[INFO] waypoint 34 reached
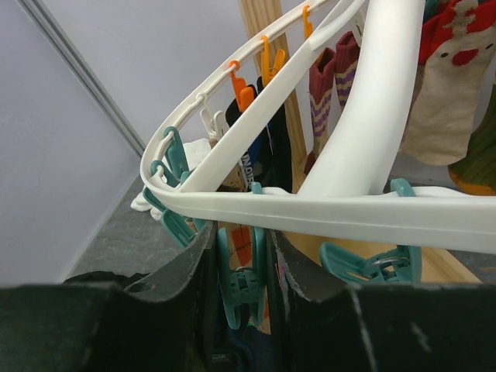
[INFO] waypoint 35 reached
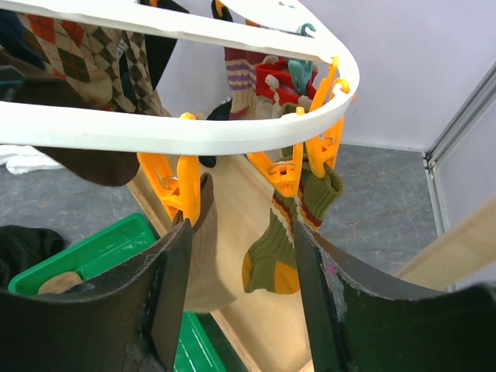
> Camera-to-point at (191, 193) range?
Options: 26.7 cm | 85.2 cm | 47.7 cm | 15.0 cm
15.0 cm
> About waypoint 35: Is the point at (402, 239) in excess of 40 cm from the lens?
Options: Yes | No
Yes
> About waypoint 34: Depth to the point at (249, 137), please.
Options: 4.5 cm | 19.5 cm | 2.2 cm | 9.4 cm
19.5 cm
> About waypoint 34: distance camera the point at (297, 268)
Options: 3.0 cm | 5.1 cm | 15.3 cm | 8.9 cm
8.9 cm
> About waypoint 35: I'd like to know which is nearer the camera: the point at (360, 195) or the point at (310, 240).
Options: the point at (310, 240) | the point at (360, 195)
the point at (310, 240)
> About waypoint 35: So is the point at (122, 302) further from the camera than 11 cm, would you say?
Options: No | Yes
No
